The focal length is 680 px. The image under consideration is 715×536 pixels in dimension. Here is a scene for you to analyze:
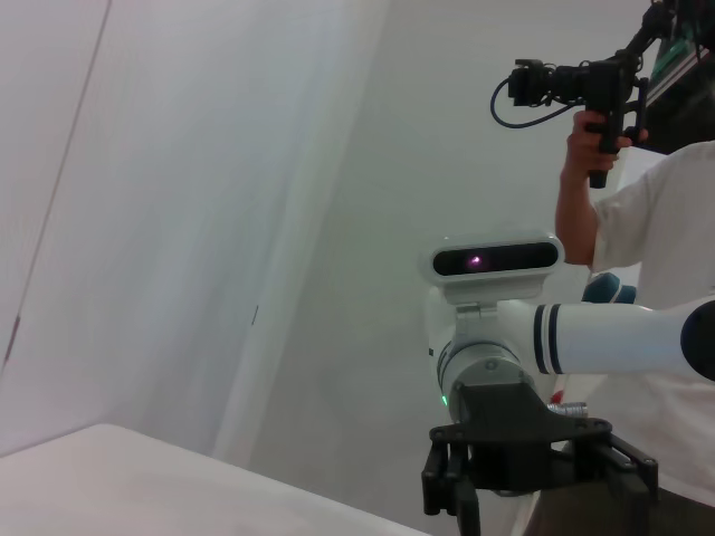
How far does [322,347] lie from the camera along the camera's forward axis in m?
1.524

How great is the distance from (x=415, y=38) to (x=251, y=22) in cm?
74.5

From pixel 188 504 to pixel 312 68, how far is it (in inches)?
29.85

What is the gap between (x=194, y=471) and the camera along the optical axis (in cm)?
80.2

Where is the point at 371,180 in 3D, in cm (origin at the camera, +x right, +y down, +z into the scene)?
(4.8, -20.7, 154.4)

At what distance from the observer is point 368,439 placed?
151.3cm

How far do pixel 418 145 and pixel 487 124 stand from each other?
6.38 inches

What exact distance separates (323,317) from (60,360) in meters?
0.858

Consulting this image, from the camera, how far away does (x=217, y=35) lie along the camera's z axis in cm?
81.0

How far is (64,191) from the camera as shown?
2.032 ft

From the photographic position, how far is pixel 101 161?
0.659 metres

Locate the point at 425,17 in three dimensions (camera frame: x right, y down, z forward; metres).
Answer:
(0.169, -0.578, 1.557)

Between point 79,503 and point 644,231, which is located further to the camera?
point 644,231

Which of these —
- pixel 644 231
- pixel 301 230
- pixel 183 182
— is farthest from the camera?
pixel 301 230

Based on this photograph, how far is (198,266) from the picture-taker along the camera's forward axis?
95.4 centimetres

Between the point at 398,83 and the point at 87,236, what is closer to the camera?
the point at 87,236

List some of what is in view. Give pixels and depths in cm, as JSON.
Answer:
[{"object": "person", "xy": [659, 223], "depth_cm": 104.5}]

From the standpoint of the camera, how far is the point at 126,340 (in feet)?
2.708
